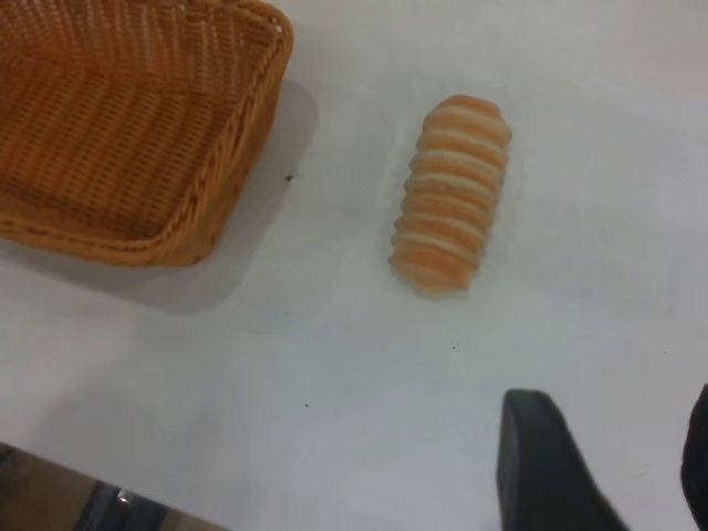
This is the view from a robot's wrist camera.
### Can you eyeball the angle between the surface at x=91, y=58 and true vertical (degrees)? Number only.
19

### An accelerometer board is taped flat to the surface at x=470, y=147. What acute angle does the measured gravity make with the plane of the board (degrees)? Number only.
78

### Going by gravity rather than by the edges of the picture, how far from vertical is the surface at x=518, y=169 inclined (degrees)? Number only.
90

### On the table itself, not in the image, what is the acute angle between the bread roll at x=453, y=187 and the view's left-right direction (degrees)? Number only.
74

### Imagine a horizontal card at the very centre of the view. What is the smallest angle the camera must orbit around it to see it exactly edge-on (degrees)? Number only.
66

